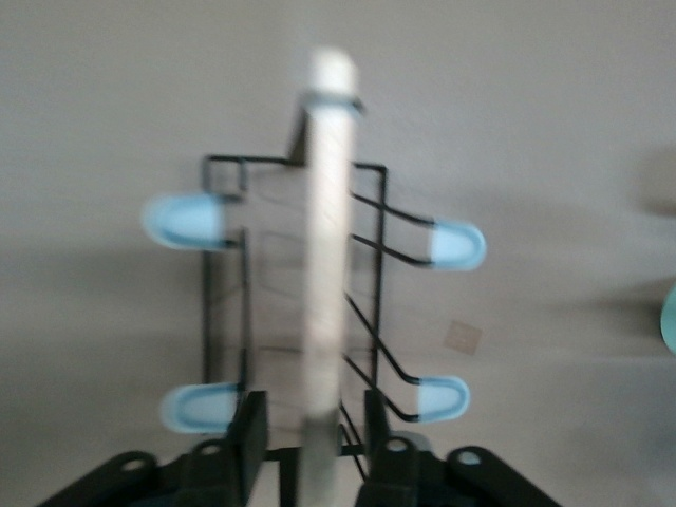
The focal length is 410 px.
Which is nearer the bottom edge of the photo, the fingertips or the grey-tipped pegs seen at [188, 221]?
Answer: the fingertips
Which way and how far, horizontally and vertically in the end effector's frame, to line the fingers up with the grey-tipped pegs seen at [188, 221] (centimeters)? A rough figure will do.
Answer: left by 6 cm, up by 8 cm
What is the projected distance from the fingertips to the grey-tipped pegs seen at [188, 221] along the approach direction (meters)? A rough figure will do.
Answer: 0.04 m
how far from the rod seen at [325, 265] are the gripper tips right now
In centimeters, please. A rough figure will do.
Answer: 6 cm
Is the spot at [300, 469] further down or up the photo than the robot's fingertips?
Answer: down
